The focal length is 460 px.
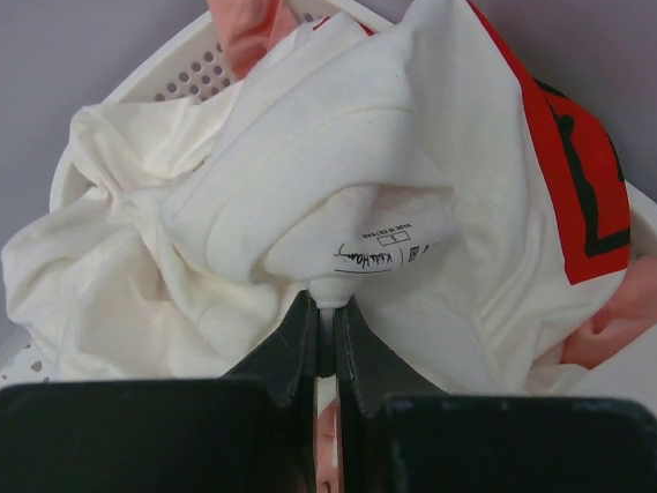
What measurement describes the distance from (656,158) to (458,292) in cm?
12.4

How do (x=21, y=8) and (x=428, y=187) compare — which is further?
(x=21, y=8)

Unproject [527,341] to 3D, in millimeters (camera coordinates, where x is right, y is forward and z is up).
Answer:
(76, 172, -36)

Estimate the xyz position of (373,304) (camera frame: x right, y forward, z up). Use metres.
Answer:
(0.014, 0.141, -0.018)

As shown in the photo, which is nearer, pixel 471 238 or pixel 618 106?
pixel 471 238

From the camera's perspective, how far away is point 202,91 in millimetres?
327

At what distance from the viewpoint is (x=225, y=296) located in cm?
16.1

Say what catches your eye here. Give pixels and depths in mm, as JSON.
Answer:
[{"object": "crumpled cream-white t-shirt", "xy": [288, 198], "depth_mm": 137}, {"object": "white lattice basket", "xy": [185, 65], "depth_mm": 312}]

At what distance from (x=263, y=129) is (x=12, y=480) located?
0.12 m

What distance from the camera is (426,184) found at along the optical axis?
14.7 cm

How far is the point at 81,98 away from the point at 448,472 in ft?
1.15

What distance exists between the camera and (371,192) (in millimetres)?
137

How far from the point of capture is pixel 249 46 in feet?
0.99

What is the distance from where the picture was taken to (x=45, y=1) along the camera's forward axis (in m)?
0.26

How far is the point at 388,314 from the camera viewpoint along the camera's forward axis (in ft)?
0.47

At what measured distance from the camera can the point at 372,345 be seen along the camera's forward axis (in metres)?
0.10

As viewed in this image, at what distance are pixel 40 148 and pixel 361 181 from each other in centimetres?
28.1

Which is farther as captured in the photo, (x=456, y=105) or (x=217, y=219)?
(x=456, y=105)
